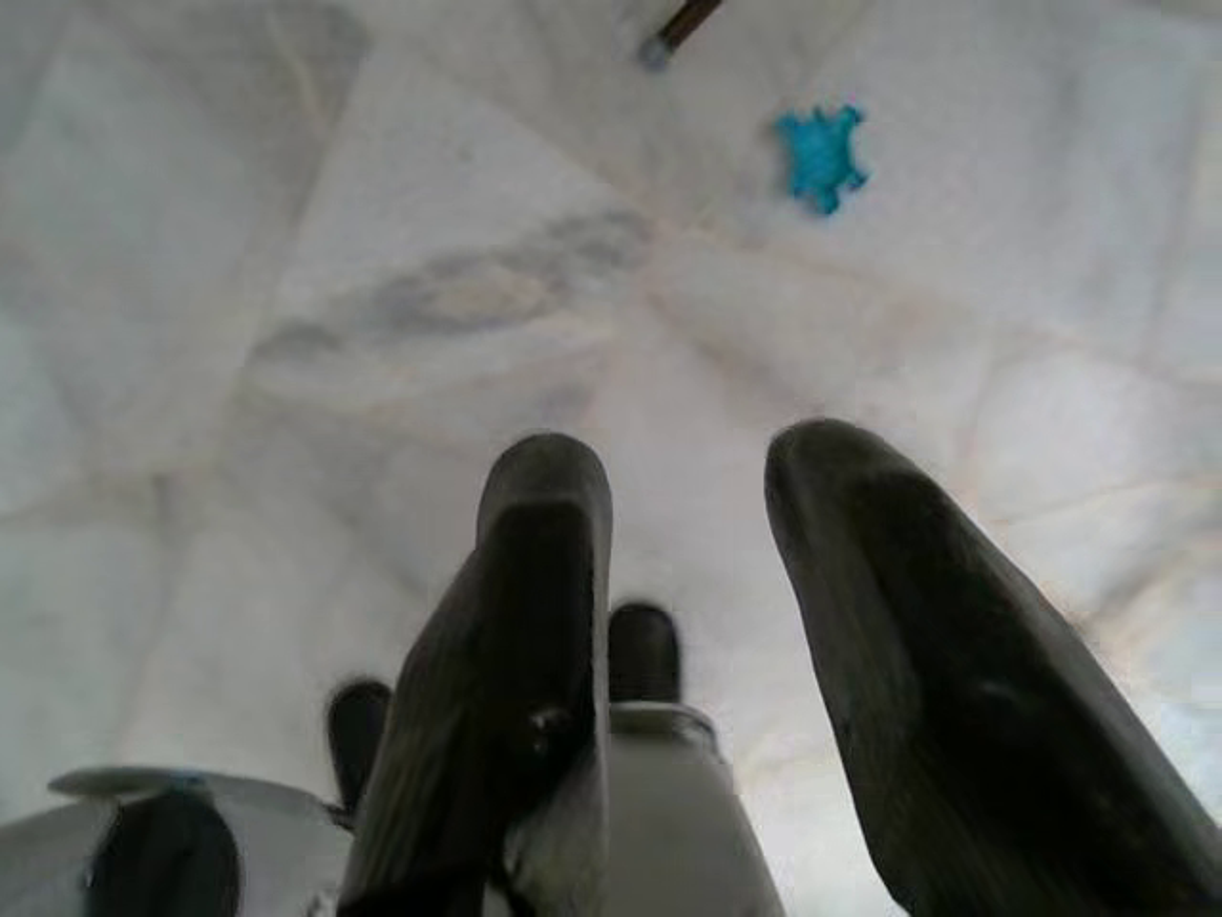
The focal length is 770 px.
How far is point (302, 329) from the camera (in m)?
0.695
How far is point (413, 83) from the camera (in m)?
0.699
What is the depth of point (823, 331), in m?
0.636
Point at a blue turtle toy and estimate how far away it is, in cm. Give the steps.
Location: (821, 163)
Endpoints: (820, 107), (826, 214)
Apparent size = sqrt((826 - 820)^2 + (214 - 107)^2) = 107 px
True size ≈ 8.9 cm
Distance from the camera = focal length * true size / apparent size = 770 * 8.9 / 107 = 64.0 cm
